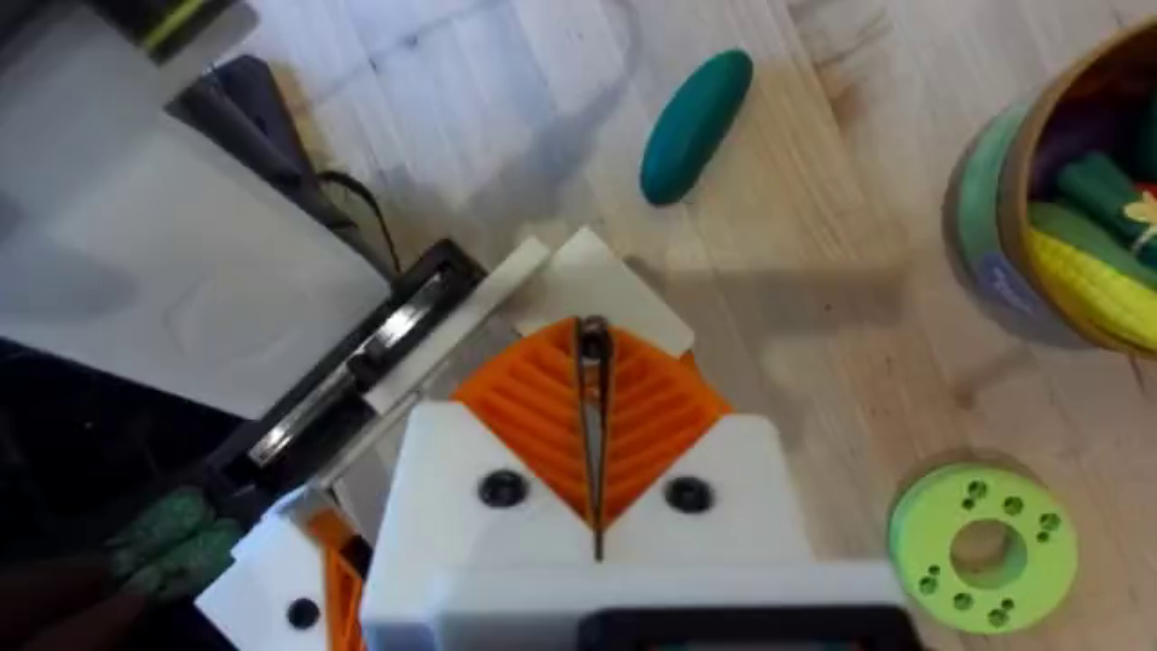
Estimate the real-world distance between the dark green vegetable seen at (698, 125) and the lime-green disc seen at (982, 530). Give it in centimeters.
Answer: 26.9
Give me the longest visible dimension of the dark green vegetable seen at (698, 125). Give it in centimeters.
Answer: 9.1
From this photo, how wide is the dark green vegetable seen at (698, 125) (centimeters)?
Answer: 3.4
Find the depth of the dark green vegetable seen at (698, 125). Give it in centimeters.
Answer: 34.1
